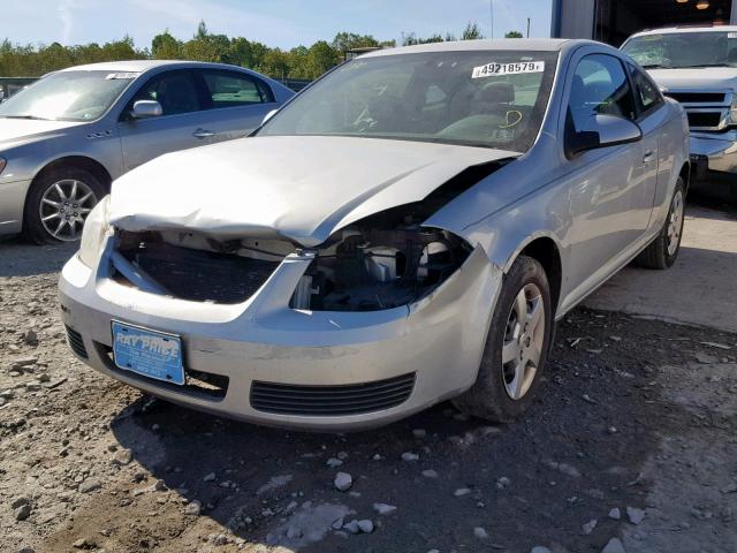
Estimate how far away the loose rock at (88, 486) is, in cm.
260.7
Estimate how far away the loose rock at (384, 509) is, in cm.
244.3
